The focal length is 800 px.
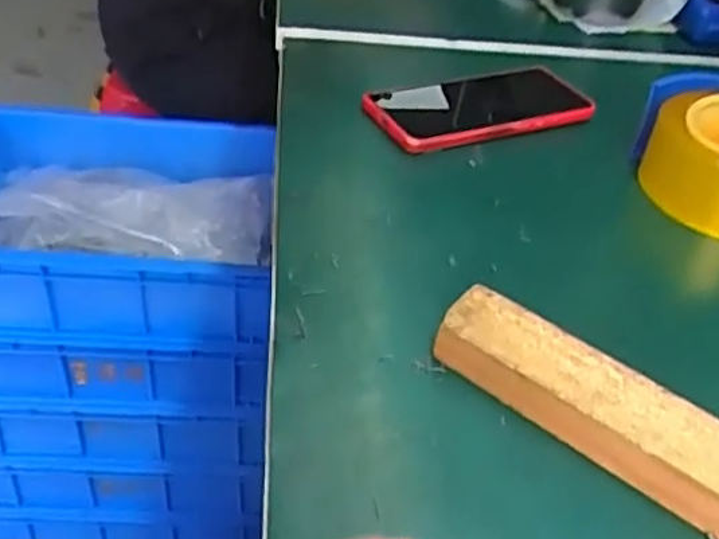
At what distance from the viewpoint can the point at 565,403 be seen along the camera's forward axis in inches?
13.79

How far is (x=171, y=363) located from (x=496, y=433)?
1.823 feet

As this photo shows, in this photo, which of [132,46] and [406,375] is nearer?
[406,375]

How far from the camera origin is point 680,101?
52.9 cm

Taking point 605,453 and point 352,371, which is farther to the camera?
point 352,371

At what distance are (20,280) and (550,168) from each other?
0.524 metres

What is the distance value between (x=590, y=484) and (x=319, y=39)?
446 mm

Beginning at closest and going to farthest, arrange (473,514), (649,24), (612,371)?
(473,514) → (612,371) → (649,24)

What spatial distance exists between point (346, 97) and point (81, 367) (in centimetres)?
45.4

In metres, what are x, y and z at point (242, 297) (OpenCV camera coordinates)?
(-0.117, 0.028, 0.796)

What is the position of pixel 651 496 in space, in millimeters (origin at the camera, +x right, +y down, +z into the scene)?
(122, 95, 335)

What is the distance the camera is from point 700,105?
52.6cm

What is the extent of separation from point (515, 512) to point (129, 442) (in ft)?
2.290

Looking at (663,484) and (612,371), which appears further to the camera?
(612,371)

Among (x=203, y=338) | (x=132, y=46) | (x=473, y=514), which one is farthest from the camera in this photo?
(x=132, y=46)

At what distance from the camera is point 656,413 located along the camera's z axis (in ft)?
1.144

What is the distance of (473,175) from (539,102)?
3.52 inches

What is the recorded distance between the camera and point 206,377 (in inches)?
34.06

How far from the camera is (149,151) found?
3.169 feet

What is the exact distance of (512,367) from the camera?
1.185 feet

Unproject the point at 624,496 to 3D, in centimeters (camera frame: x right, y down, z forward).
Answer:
(11.2, 9.6, 33.9)

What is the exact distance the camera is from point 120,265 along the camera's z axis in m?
0.763

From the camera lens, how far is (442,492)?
0.342 meters
